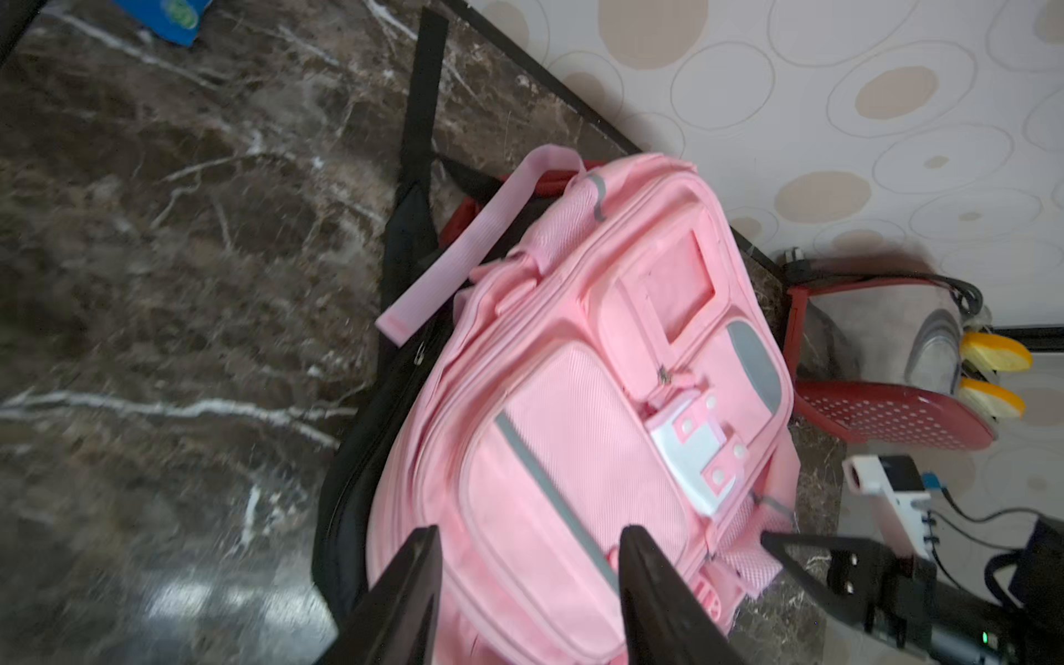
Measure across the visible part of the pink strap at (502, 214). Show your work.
Physical size ≈ 23.1 cm
Endpoints: (380, 330), (571, 149)
Apparent size = √((571 − 380)² + (330 − 149)²) = 263 px
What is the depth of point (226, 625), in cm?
27.1
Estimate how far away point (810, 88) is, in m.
0.389
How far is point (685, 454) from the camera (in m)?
0.334
